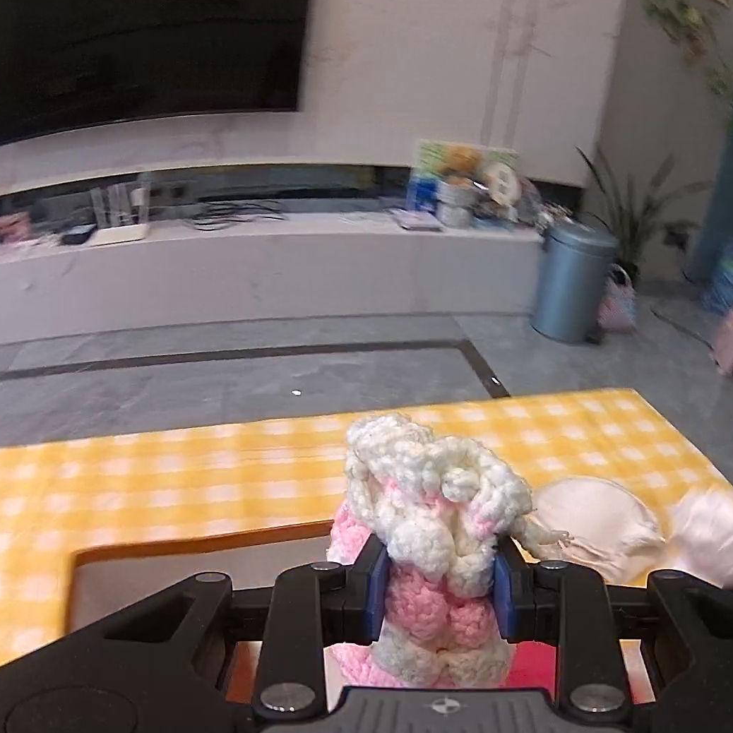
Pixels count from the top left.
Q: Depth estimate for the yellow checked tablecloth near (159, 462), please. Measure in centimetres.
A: 52.5 centimetres
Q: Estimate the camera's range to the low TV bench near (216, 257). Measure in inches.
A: 59.7 inches
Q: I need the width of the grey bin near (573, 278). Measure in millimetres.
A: 243 millimetres
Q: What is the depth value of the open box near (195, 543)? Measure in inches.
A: 13.0 inches
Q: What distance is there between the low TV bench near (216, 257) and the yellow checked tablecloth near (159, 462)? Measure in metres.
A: 1.209 metres
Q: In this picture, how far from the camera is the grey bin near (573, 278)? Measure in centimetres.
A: 173.1 centimetres
